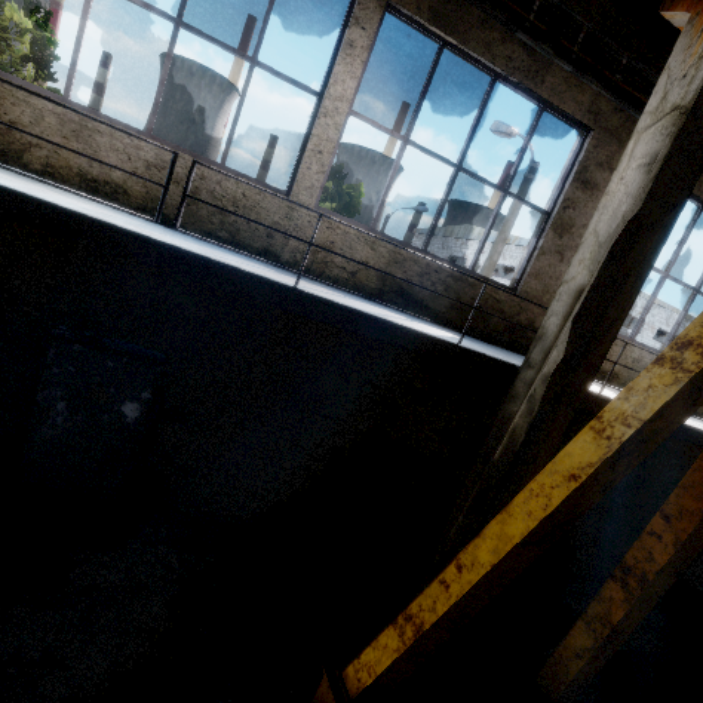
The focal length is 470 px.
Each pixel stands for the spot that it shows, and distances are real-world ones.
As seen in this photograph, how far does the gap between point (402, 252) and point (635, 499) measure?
797 centimetres

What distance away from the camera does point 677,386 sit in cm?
349

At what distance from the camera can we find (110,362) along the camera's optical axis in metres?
5.61

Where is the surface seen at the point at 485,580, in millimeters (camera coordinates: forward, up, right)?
(3979, -1898, 1088)

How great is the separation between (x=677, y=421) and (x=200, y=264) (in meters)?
3.81

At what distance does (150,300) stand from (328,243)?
8.35 feet

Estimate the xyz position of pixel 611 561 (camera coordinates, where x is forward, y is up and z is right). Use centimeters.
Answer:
(1118, -476, 582)

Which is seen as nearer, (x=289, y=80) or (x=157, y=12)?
(x=157, y=12)

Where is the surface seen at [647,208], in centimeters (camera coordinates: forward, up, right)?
(453, 126, 259)

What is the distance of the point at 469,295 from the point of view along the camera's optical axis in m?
7.80

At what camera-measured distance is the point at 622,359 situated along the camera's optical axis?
30.8ft

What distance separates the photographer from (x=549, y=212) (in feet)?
26.1

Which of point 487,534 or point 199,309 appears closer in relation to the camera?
point 487,534

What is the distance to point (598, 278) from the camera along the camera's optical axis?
4.69m

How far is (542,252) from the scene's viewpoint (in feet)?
26.4

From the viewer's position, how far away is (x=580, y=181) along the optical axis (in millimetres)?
7911

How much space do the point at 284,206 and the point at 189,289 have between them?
5.53ft

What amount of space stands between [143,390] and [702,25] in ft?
22.0

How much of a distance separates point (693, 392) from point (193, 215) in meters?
5.42

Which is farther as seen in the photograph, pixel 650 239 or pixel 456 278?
pixel 456 278

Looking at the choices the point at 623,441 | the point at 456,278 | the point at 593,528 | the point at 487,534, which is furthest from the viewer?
the point at 593,528

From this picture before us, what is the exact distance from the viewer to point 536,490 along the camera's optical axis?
3.93 meters

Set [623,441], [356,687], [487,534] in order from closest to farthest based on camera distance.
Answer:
[623,441] → [487,534] → [356,687]
